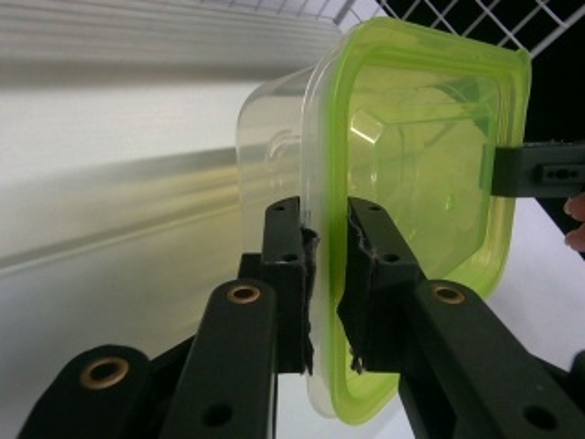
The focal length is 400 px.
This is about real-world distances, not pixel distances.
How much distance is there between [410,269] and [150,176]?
14.1 cm

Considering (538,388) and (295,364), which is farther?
(295,364)

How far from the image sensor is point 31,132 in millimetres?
162

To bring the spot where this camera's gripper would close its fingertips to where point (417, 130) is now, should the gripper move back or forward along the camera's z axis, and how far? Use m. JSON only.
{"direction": "forward", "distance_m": 0.063}

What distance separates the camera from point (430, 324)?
66mm

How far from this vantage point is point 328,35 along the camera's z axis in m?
0.361

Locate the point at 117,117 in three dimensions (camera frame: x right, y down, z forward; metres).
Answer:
(-0.084, -0.049, 0.190)

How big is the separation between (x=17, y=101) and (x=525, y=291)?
0.380 m

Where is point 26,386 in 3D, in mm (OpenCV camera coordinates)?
(-89, 56, 130)

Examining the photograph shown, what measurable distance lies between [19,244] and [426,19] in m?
0.339

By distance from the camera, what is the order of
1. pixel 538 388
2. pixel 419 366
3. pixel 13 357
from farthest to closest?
pixel 13 357 → pixel 419 366 → pixel 538 388

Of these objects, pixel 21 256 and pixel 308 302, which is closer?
pixel 308 302

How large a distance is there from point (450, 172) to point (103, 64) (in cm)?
18.3

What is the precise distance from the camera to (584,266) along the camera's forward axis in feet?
1.446

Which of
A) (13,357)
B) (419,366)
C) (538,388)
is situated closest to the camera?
(538,388)

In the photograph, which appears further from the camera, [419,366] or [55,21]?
[55,21]

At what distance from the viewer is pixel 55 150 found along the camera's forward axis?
16.3cm

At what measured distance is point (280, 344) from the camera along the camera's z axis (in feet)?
0.267

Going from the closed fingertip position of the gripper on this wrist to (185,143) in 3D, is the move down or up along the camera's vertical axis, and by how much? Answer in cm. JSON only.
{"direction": "up", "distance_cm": 4.7}

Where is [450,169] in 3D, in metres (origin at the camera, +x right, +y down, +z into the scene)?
(0.076, -0.024, 0.192)

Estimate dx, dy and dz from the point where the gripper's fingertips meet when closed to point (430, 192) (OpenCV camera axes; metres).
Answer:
(0.058, -0.020, 0.076)

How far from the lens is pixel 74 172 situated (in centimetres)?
16.3

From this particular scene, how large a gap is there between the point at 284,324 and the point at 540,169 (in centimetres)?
16.4

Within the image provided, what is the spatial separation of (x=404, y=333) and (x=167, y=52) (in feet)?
0.719

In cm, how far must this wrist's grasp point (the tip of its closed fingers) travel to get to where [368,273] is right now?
3.4

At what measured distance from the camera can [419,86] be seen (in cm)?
16.9

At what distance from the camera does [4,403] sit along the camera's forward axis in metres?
0.125
